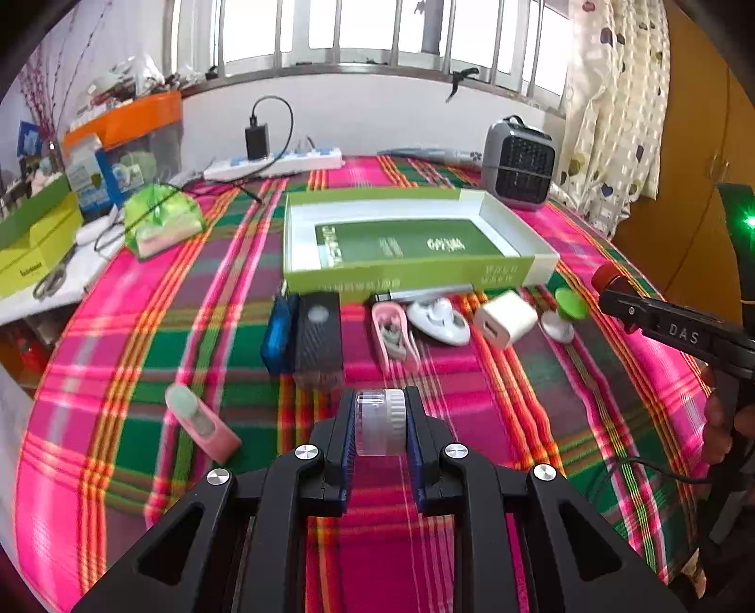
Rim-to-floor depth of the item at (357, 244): 3.3 centimeters
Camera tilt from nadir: 47°
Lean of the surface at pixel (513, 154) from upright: 5°
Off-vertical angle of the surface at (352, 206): 7°
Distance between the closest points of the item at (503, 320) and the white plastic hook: 1.4 centimeters
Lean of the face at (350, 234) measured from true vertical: 90°
